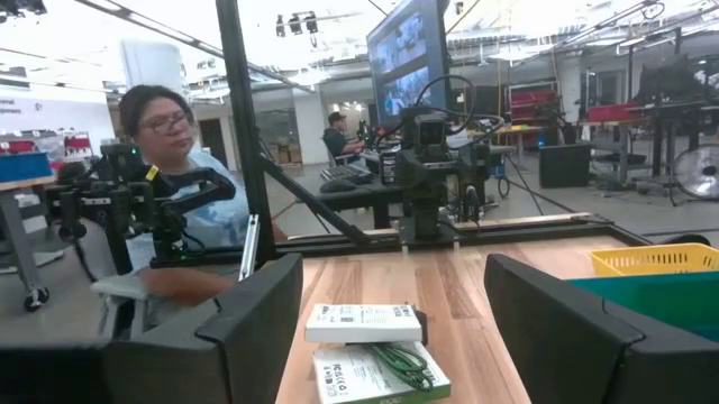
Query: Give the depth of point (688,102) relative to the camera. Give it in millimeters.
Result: 3692 mm, roughly.
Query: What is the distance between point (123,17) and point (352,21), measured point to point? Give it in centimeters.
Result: Around 260.0 cm.
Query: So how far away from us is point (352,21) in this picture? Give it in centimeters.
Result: Roughly 448.3 cm from the viewpoint.
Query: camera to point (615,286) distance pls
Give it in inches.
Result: Roughly 16.4 in from the viewpoint.
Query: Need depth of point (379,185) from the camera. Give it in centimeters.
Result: Approximately 126.3 cm.
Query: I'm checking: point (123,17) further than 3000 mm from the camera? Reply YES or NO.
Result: YES.
